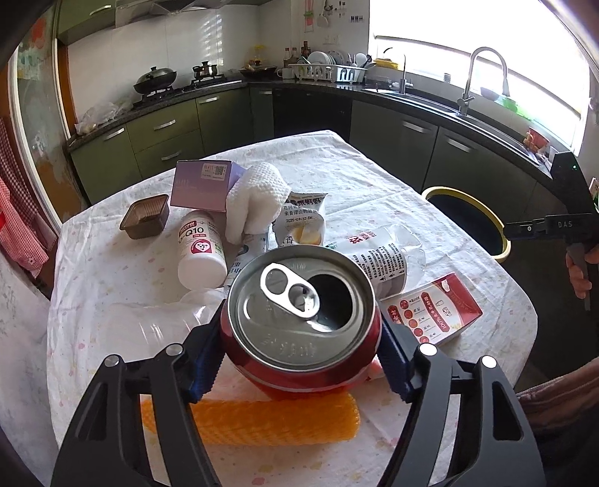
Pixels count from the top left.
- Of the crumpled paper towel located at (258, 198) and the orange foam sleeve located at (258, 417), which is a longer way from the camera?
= crumpled paper towel
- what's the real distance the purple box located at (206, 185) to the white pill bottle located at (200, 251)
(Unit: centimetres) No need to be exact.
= 8
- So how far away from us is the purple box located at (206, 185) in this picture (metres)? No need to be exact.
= 0.22
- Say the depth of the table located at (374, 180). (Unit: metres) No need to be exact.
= 0.37
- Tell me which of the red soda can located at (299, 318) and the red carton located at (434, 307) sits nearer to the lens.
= red soda can
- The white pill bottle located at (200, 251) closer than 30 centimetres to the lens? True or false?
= true
